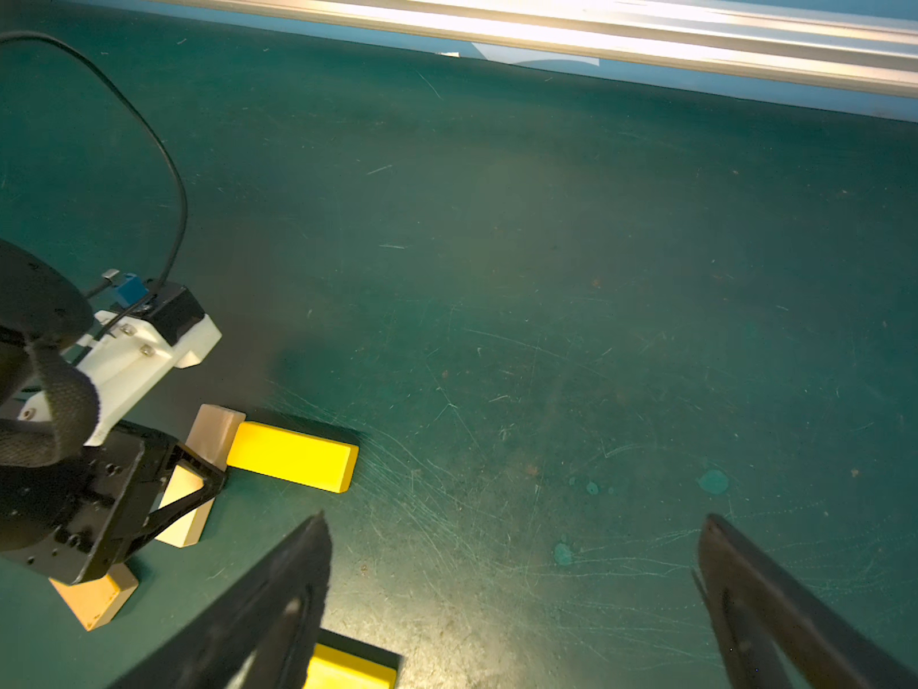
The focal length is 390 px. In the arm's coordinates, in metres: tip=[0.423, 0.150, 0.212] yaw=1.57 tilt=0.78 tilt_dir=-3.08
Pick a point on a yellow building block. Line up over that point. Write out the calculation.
Yellow building block: at (96, 599)
Where the gripper would land: (522, 500)
Offset right in the image ≈ -0.296 m
Offset up in the image ≈ -0.064 m
Image right, in the arm's axes = (cos(yaw), sin(yaw)) = (cos(1.57), sin(1.57)) = (0.001, 1.000)
Image up, in the arm's axes = (-sin(yaw), cos(yaw)) = (-1.000, 0.001)
Move = offset right × image right + offset up × image up = -0.296 × (0.001, 1.000) + (-0.064) × (-1.000, 0.001) = (0.064, -0.296) m
Target = tip + move = (0.423, 0.150) + (0.064, -0.296) = (0.487, -0.146) m
Length of the move = √(0.064² + (-0.296)²) = 0.303 m
Already lined up (within 0.02 m)? 0.303 ≥ 0.02, so no
